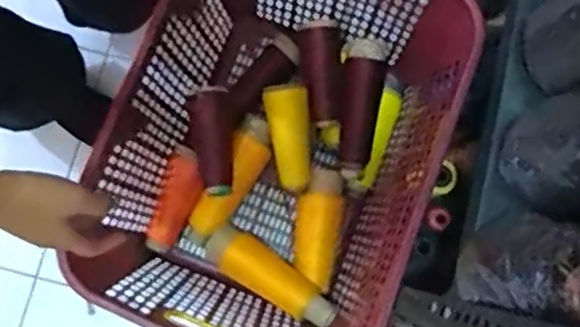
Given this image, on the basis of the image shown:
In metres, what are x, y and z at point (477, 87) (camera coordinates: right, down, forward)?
(0.260, -0.106, 0.939)

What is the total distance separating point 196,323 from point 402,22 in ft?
1.715

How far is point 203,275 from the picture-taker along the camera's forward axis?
3.574 feet

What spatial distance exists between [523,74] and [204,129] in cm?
54.9

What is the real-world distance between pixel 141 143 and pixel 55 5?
25.2cm

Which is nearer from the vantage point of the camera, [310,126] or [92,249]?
[92,249]

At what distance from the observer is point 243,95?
1.073 metres

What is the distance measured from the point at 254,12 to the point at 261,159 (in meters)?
0.250

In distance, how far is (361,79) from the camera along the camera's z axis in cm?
106.8

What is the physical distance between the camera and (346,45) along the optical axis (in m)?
1.070

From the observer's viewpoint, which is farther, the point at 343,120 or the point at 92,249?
the point at 343,120

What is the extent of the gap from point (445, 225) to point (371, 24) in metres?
0.337

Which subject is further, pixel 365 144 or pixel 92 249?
pixel 365 144

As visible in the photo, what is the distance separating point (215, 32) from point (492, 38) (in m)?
0.431

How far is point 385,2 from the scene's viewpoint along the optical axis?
3.214 ft

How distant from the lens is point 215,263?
1.094m

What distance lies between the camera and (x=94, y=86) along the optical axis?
3.703 ft

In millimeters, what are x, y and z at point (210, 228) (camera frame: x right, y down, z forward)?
(-124, 100, 1069)

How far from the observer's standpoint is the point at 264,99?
104.0cm

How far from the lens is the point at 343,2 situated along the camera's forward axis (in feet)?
3.357

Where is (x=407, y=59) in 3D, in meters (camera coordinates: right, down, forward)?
(0.198, -0.176, 1.139)
